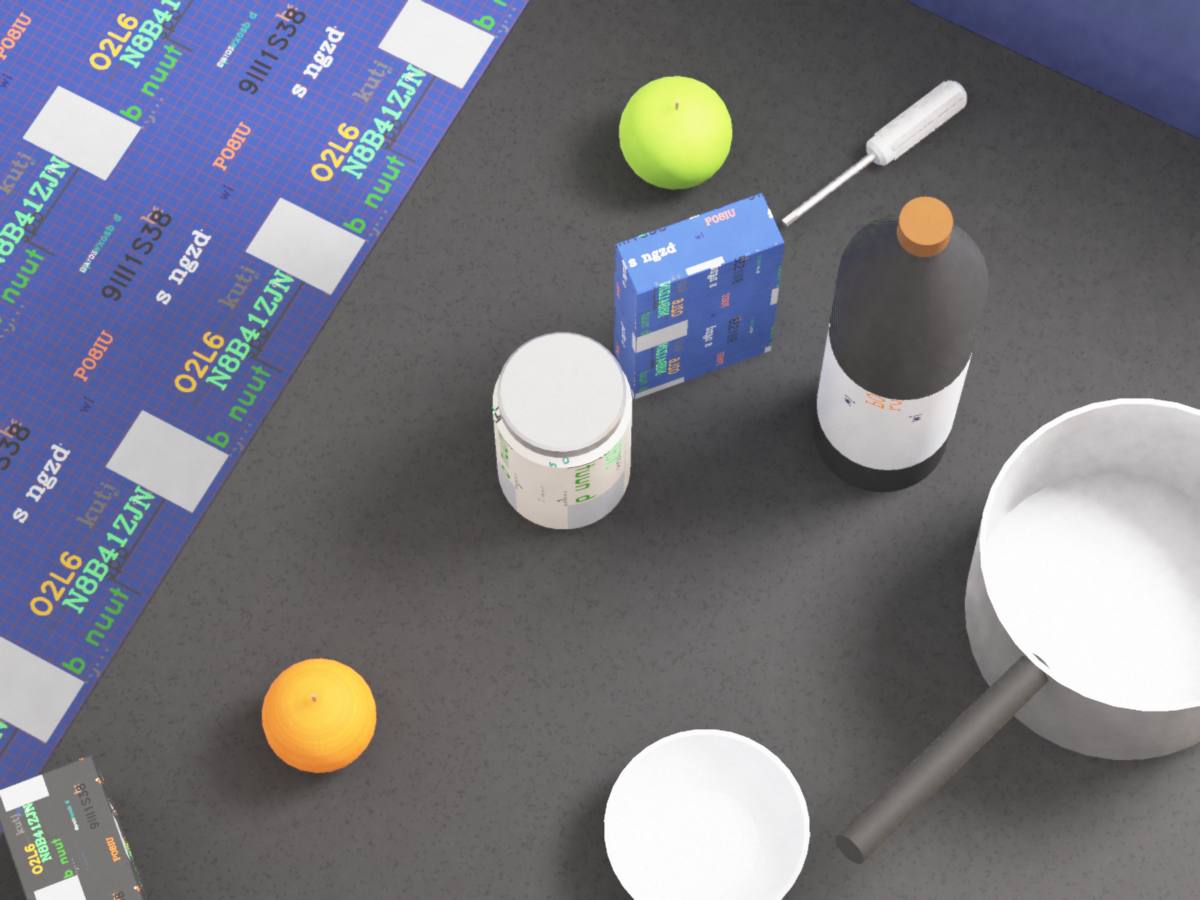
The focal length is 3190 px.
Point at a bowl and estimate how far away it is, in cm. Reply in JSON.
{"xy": [706, 821], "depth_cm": 197.7}
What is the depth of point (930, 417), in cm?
195.5
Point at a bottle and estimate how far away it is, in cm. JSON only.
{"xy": [898, 346], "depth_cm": 184.6}
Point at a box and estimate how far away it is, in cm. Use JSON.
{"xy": [696, 295], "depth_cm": 196.7}
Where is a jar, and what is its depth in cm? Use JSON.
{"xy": [563, 430], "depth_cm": 193.2}
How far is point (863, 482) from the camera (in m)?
2.051
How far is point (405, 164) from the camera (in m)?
2.972
